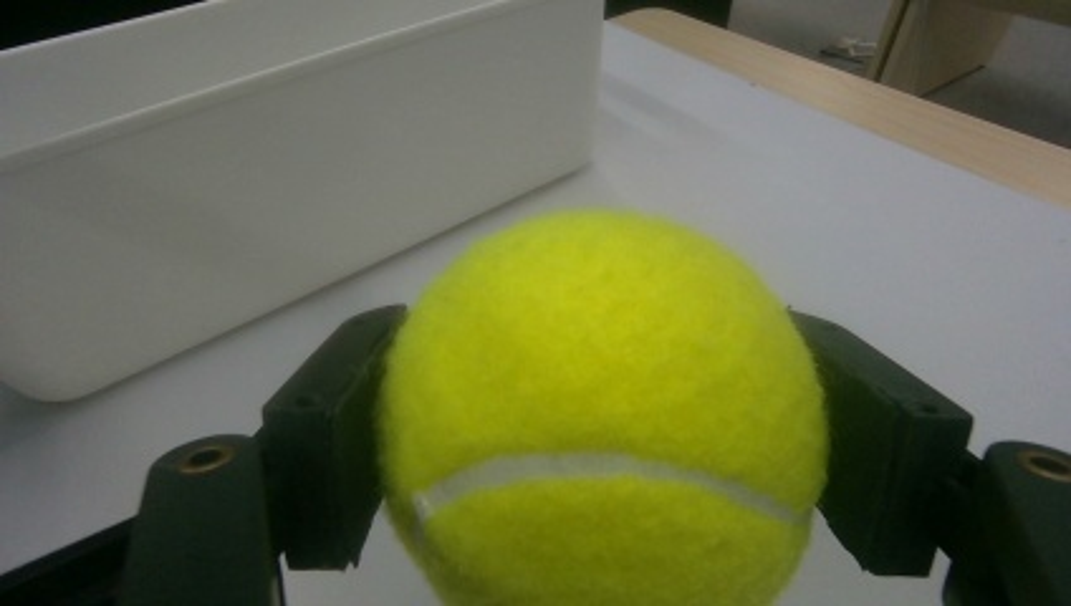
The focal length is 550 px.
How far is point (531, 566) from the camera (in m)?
0.065
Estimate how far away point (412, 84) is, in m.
0.202
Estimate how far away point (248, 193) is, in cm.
19.1
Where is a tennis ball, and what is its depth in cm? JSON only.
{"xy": [604, 420], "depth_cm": 6.3}
